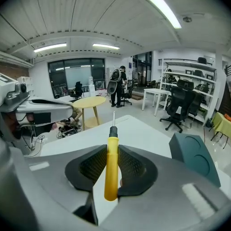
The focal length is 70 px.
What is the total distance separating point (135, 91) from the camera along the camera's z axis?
15.243 ft

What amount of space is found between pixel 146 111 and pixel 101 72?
398.8cm

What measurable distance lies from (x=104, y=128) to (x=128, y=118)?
7.10 inches

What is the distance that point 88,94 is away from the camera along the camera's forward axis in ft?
14.205

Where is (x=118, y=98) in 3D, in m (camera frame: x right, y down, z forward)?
(0.100, -0.668, 2.633)

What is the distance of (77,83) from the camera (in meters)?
3.430

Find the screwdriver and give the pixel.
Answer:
[111,166]

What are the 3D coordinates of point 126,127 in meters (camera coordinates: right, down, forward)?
(0.063, 0.073, 0.397)

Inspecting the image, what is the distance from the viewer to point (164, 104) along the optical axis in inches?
97.91

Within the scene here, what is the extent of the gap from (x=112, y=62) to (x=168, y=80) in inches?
147.58

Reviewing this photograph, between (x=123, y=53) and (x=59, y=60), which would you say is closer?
(x=59, y=60)

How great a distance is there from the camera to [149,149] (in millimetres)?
265

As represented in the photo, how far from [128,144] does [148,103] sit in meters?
3.235

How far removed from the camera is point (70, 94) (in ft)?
11.560

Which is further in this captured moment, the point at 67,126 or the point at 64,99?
the point at 64,99

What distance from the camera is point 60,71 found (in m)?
2.973

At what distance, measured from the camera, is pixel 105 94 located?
4.242 metres

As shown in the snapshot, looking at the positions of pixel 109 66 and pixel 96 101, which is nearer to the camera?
pixel 96 101
